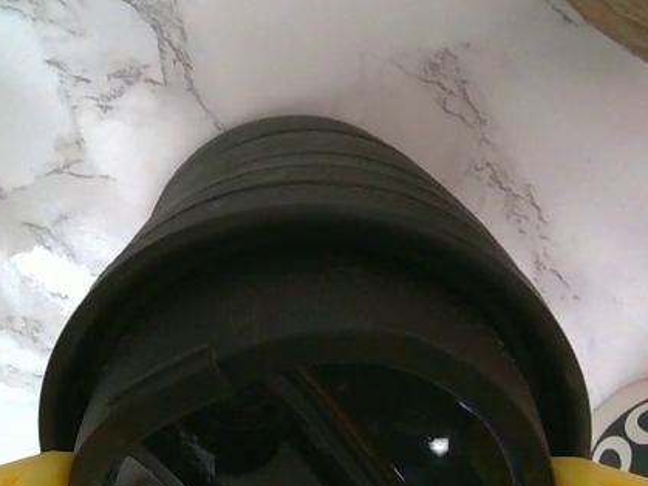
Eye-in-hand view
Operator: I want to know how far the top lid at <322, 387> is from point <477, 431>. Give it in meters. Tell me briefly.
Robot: The actual distance between the top lid at <322, 387> and point <477, 431> is close to 0.021 meters.
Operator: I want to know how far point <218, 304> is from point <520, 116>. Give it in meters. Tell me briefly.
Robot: The actual distance between point <218, 304> and point <520, 116> is close to 0.142 meters.
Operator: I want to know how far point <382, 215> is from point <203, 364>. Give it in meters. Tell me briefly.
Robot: The actual distance between point <382, 215> and point <203, 364> is close to 0.031 meters.
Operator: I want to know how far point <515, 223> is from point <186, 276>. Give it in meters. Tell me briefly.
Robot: The actual distance between point <515, 223> and point <186, 276> is close to 0.141 meters.
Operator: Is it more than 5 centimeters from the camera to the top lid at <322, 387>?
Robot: yes
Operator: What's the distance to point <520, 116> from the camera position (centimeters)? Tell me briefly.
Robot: The depth of point <520, 116> is 19.1 centimeters.
